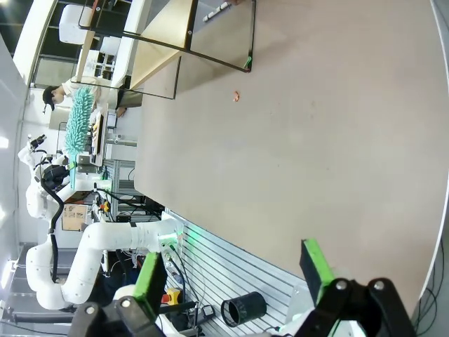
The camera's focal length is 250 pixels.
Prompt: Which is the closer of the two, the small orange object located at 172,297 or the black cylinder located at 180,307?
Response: The black cylinder.

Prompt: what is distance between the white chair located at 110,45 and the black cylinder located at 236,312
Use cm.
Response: 372.8 centimeters.

